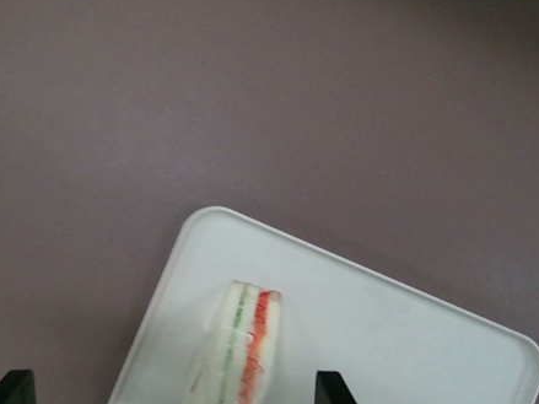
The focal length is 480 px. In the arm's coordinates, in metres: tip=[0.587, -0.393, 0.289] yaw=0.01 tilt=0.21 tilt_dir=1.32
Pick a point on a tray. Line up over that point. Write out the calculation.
Tray: at (434, 371)
Going straight down, the gripper lands at: (183, 292)
Gap right in the image ≈ 0.240 m
Gap up in the image ≈ -0.081 m
Image right, in the arm's axes = (cos(yaw), sin(yaw)) = (cos(0.01), sin(0.01)) = (1.000, 0.010)
Image up, in the arm's axes = (-sin(yaw), cos(yaw)) = (-0.010, 1.000)
Move = gap right · image right + gap up · image up = 0.240 · (1.000, 0.010) + (-0.081) · (-0.010, 1.000) = (0.241, -0.079) m
Target = tip + move = (0.587, -0.393) + (0.241, -0.079) = (0.828, -0.472) m
Length of the move = √(0.241² + (-0.079)²) = 0.254 m
Lined up to begin with (within 0.02 m)? 0.254 ≥ 0.02, so no
